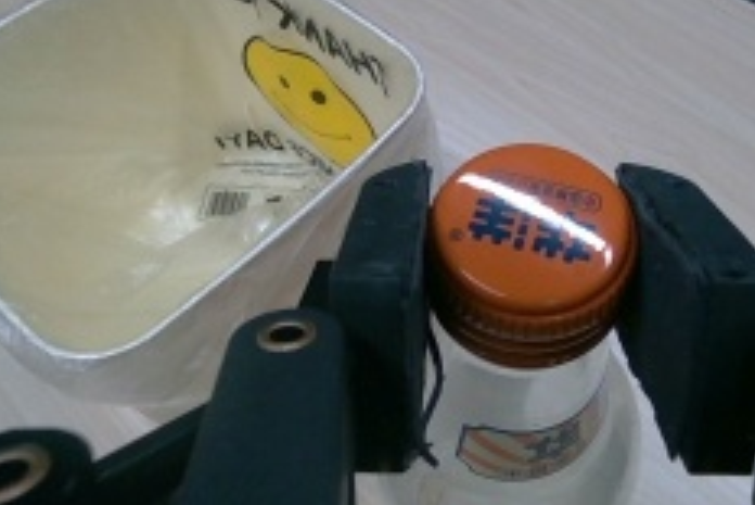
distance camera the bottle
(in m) About 0.093 m.
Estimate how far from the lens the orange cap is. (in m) Close to 0.091 m.
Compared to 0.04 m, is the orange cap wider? no
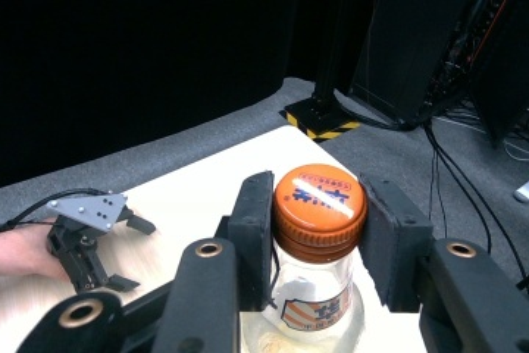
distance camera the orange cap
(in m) About 0.090 m.
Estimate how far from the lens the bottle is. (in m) Close to 0.103 m.
